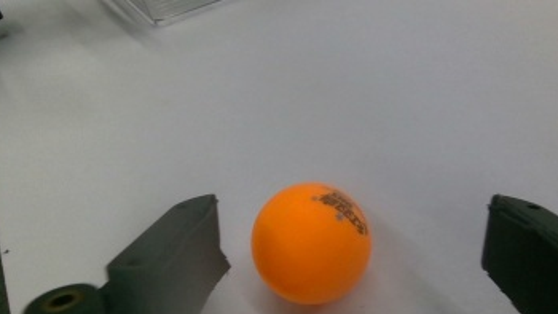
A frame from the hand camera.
**Question:** will need to grip the orange ball near 311,243, how wide is it
**Answer:** approx. 3.9 cm

**Question:** Checking: how far is the orange ball near 311,243 from my camera right now?
**Answer:** approx. 10.5 cm

